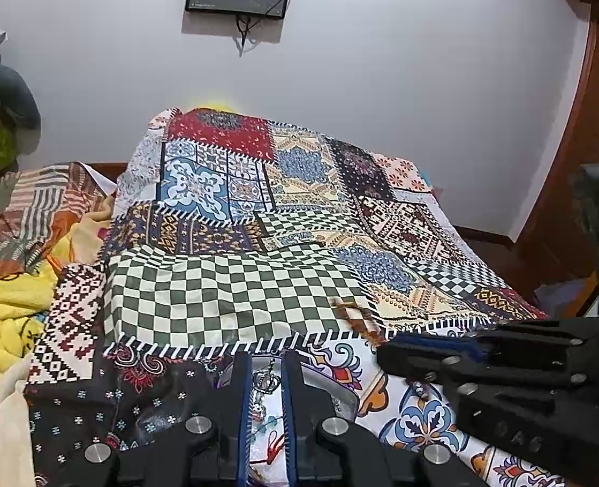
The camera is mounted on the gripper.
Of the two, the spot at pixel column 212, row 339 and the silver crown charm located at column 268, row 383, the farther is the spot at pixel column 212, row 339.
From the viewpoint, the spot at pixel column 98, row 160 is farther than the spot at pixel column 425, row 205 by approximately 56 centimetres.
The distance from the camera to the spot at pixel column 174, row 63 comes out to 119 centimetres.
The camera depth at the spot at pixel column 446, row 82 is 143 centimetres.
The spot at pixel column 144, row 188 sits 51 centimetres from the camera.
The spot at pixel column 429, row 237 appears at a camera distance of 67 centimetres.
